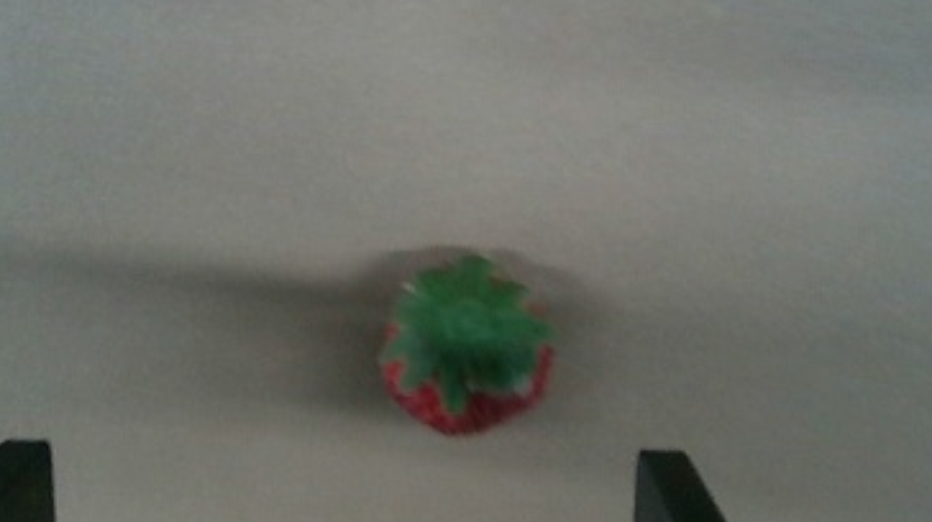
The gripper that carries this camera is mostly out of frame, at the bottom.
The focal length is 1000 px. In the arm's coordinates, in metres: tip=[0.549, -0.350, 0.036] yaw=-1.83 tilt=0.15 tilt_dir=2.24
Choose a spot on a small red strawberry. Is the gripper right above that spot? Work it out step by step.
Small red strawberry: pixel (464, 359)
Going straight down, the gripper lands at: (373, 394)
Offset right in the image ≈ 0.018 m
Offset up in the image ≈ 0.014 m
Image right, in the arm's axes = (cos(yaw), sin(yaw)) = (cos(-1.83), sin(-1.83)) = (-0.256, -0.967)
Image up, in the arm's axes = (-sin(yaw), cos(yaw)) = (0.967, -0.256)
Move = offset right × image right + offset up × image up = 0.018 × (-0.256, -0.967) + 0.014 × (0.967, -0.256) = (0.009, -0.021) m
Goal = tip + move = (0.549, -0.350) + (0.009, -0.021) = (0.558, -0.371) m
Length of the move = √(0.009² + (-0.021)²) = 0.023 m
Lined up (within 0.02 m)? 0.023 ≥ 0.02, so no
